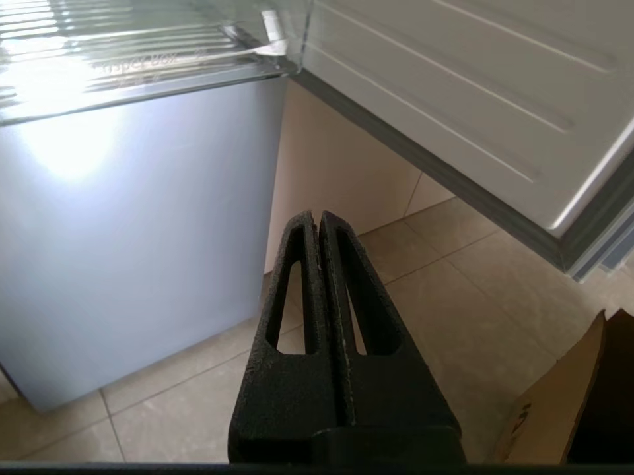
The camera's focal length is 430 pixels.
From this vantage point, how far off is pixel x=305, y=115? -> Estimated at 97.1 centimetres.
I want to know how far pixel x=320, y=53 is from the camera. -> Looks like 58.0 centimetres.
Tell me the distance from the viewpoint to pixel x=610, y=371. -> About 107.5 centimetres from the camera.
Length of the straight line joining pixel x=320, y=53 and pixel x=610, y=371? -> It comes to 101.9 centimetres.
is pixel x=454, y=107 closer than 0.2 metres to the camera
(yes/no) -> no
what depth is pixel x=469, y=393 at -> The depth is 126.1 centimetres.
